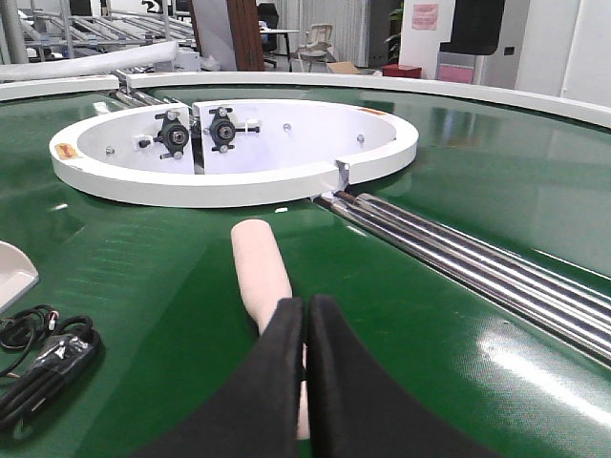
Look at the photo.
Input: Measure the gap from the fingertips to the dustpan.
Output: 43.8 cm
